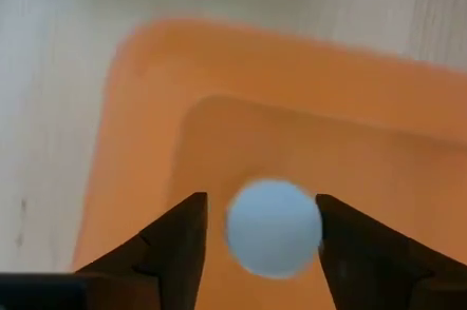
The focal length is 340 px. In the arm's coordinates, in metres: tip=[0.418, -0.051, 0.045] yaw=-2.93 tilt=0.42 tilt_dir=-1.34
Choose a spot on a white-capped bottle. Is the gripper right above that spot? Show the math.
White-capped bottle: at (273, 227)
Spot straight below the gripper: (262, 211)
Error right in the image ≈ 0.002 m
Error up in the image ≈ -0.002 m
Image right, in the arm's axes = (cos(yaw), sin(yaw)) = (cos(-2.93), sin(-2.93)) = (-0.978, -0.210)
Image up, in the arm's axes = (-sin(yaw), cos(yaw)) = (0.210, -0.978)
Move = error right × image right + error up × image up = 0.002 × (-0.978, -0.210) + (-0.002) × (0.210, -0.978) = (-0.002, 0.002) m
Goal = tip + move = (0.418, -0.051) + (-0.002, 0.002) = (0.416, -0.049) m
Distance to move = √((-0.002)² + 0.002²) = 0.003 m
Lined up (within 0.02 m)? 0.003 < 0.02, so yes
